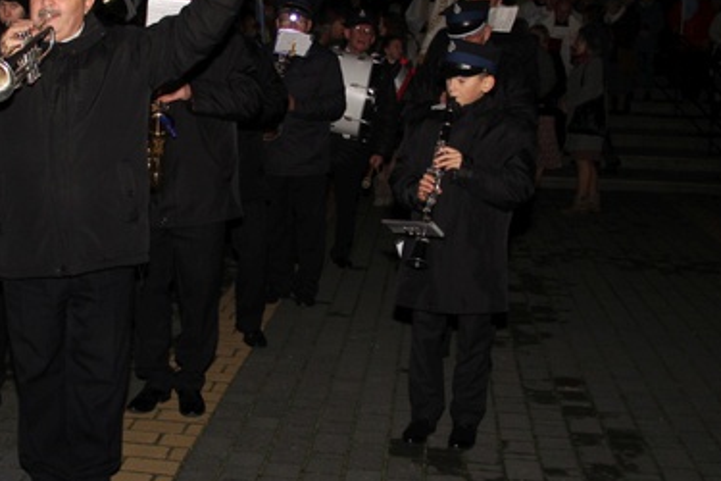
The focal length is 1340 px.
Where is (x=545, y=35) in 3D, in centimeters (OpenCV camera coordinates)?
(202, -225, 1487)

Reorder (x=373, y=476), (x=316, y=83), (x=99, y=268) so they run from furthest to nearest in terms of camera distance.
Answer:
(x=316, y=83)
(x=373, y=476)
(x=99, y=268)

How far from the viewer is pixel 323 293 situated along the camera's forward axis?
9975mm

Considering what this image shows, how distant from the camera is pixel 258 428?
676 centimetres

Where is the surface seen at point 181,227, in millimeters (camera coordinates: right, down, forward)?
(-885, -60, 6632)

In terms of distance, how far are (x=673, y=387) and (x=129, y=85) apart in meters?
4.07

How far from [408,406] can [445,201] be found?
1376mm

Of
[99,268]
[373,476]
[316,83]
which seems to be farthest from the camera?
[316,83]

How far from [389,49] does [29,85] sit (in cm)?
729

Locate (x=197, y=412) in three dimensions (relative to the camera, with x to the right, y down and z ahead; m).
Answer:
(-0.83, 0.88, 6.89)

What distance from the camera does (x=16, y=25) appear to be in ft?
15.9

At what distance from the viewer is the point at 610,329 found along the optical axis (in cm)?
923

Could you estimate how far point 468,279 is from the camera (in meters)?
6.41

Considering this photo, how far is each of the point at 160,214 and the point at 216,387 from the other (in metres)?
1.25

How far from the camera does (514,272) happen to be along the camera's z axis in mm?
11083

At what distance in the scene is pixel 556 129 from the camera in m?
13.8

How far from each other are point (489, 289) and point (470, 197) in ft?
1.46

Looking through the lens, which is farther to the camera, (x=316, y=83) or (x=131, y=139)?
(x=316, y=83)

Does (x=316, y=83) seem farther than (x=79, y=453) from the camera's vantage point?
Yes

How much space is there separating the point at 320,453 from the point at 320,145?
329 centimetres

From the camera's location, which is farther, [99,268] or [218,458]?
[218,458]

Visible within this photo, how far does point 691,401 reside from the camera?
7.63 metres

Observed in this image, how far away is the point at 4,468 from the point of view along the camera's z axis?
5.99 m
